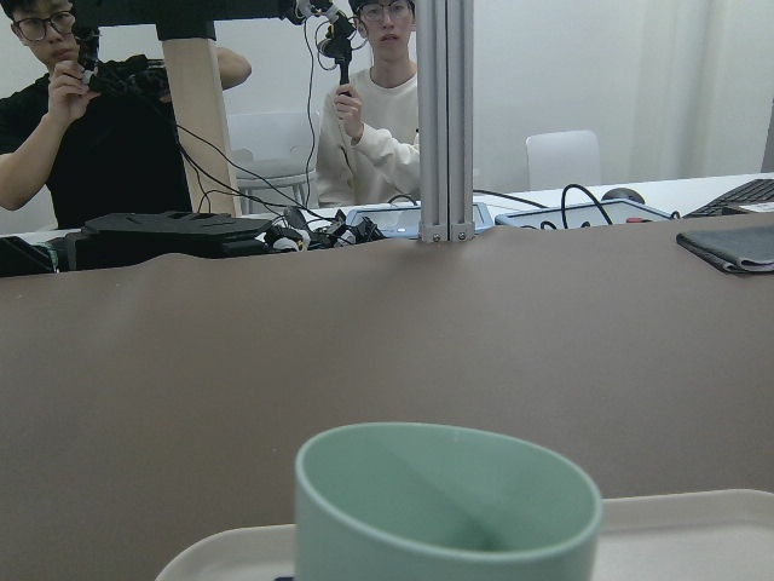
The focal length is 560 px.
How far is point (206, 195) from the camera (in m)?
1.253
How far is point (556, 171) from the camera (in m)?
2.270
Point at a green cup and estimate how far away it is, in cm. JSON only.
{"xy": [402, 501], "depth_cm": 17.0}
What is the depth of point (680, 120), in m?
2.453
